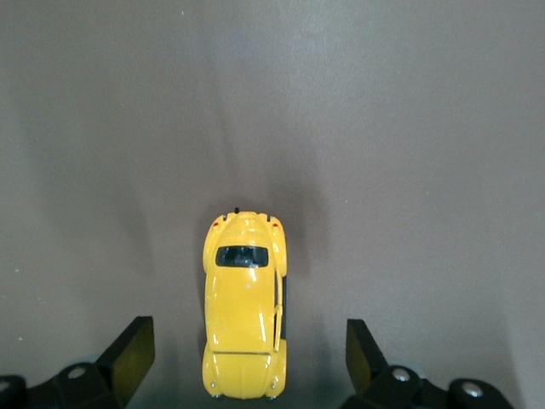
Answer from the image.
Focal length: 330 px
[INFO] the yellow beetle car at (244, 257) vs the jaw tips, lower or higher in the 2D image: Higher
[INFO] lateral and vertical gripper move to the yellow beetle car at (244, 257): Left 4 millimetres, then up 32 millimetres
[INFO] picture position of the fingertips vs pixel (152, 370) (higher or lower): Higher
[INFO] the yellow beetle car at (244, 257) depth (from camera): 170 millimetres
